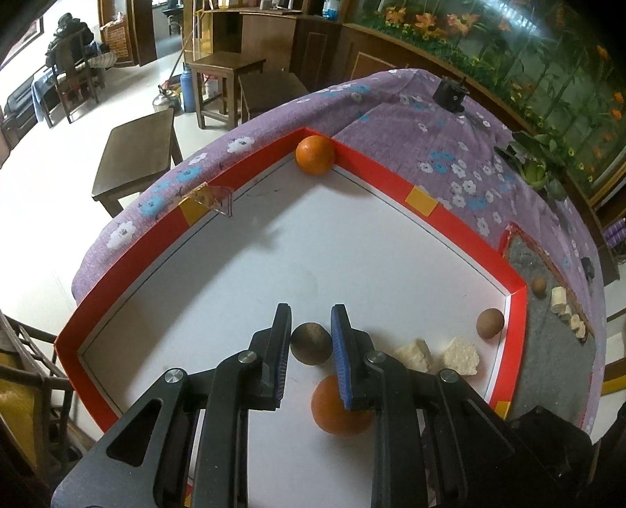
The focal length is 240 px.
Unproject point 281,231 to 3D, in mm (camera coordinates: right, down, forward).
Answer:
(-20, -16, 166)

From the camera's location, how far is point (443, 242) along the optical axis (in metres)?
0.193

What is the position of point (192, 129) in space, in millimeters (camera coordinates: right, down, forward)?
(-752, -807, 1260)

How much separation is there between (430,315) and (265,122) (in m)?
0.240

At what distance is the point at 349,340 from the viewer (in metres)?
0.089

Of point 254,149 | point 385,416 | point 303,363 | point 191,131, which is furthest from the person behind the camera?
point 191,131

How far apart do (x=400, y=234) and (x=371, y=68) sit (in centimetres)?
133.0

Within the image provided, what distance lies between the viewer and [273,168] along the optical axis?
7.55 inches

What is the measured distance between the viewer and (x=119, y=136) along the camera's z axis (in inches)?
21.62

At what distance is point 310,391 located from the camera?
11.7 centimetres

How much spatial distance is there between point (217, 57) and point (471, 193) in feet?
4.853

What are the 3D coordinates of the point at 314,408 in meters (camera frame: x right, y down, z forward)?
(0.002, 0.072, 0.096)

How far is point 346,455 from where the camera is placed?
10.0 cm

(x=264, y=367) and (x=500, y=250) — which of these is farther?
(x=500, y=250)

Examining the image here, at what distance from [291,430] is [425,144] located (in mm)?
339

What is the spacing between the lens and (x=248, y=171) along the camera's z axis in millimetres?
172

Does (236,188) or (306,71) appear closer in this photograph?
(236,188)

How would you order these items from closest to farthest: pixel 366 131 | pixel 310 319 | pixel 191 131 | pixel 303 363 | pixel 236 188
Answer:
pixel 303 363 → pixel 310 319 → pixel 236 188 → pixel 366 131 → pixel 191 131

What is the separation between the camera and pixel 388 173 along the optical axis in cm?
18.5

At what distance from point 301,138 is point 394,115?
0.621ft

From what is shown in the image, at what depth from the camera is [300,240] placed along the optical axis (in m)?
0.165

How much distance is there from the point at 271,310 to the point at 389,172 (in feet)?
0.464
